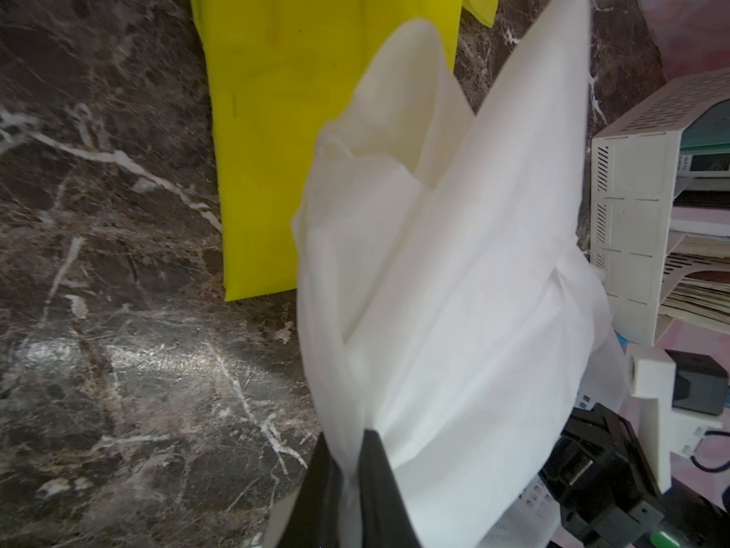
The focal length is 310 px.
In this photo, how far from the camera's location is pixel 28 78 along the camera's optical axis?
0.484 feet

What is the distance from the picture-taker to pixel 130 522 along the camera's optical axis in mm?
224

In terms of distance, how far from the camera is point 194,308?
0.704ft

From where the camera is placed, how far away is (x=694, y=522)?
23.7 cm

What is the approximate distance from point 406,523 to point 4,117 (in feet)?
0.79

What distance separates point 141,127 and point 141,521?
26.9 cm

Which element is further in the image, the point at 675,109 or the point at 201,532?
the point at 675,109

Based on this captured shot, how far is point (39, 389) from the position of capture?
177 mm

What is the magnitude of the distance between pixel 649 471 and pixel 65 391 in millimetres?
408

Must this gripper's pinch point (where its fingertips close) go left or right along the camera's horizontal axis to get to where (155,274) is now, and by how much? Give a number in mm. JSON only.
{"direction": "left", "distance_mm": 135}

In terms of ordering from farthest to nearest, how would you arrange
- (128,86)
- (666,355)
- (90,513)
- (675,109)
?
(675,109) → (666,355) → (90,513) → (128,86)

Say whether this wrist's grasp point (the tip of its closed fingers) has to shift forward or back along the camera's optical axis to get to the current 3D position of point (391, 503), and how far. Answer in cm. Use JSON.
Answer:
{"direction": "back", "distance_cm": 3.0}

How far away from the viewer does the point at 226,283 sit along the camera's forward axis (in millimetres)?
222

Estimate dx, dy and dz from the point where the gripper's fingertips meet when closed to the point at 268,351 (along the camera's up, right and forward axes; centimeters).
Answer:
(-1.1, -7.6, 15.8)

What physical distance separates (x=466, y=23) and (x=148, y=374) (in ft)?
1.26

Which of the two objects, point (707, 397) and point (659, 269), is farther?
point (659, 269)

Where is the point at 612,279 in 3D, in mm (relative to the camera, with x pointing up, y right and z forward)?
(-9, 391, 505)

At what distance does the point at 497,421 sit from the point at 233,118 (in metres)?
0.22

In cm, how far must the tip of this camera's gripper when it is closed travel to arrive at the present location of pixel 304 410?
21.1

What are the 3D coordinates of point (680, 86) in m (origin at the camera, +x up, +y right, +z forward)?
(0.264, 0.476, 0.486)

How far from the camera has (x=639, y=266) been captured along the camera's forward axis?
466 millimetres

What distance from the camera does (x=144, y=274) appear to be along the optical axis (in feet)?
0.64

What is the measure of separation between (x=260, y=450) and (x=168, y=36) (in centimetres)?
29.7

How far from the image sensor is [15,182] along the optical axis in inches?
6.00

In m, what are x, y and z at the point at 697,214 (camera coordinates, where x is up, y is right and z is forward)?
(0.072, 0.430, 0.419)

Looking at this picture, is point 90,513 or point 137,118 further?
point 90,513

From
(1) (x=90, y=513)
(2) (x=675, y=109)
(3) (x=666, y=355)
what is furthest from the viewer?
(2) (x=675, y=109)
